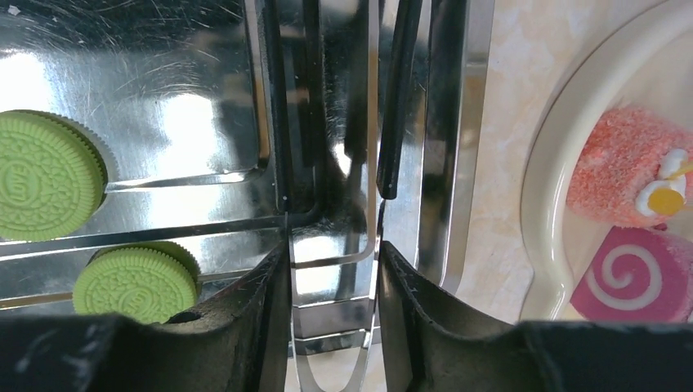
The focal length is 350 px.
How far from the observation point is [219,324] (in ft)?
0.215

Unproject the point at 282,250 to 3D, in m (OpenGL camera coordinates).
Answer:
(-0.023, -0.019, -0.129)

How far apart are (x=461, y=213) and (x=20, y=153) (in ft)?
0.539

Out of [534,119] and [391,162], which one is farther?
[534,119]

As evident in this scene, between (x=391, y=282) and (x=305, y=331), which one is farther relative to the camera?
(x=305, y=331)

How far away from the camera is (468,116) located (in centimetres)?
14.3

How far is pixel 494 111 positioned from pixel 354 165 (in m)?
0.066

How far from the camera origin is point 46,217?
12.2 cm

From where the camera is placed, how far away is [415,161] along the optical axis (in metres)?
0.153

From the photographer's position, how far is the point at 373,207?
15.8 cm

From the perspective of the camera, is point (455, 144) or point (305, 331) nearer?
point (455, 144)

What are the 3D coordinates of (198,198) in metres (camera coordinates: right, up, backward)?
(-0.059, 0.000, -0.139)

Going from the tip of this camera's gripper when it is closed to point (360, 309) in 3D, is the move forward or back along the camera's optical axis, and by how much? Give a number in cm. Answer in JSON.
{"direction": "forward", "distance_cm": 2.4}

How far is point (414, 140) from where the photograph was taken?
150 millimetres

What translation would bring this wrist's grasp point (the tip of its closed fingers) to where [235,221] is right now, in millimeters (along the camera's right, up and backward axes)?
(-42, 11, 3)

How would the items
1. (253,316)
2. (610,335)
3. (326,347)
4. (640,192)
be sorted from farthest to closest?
(326,347) → (640,192) → (253,316) → (610,335)

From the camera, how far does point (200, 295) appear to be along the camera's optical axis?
0.152 m

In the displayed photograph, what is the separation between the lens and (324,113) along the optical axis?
0.138 m

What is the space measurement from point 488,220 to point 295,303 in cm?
10.2

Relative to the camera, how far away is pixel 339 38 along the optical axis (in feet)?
0.425

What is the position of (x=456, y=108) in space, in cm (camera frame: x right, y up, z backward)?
(4.4, 3.6, -14.1)

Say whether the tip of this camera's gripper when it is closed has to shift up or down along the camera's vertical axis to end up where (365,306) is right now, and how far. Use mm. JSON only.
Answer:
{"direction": "down", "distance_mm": 33}

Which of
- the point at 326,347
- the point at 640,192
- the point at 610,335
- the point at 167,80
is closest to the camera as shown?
the point at 610,335

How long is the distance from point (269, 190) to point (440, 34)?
0.091 meters

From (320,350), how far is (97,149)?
13.0 centimetres

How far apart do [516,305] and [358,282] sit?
0.099 metres

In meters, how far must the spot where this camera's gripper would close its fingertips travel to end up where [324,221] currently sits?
0.013
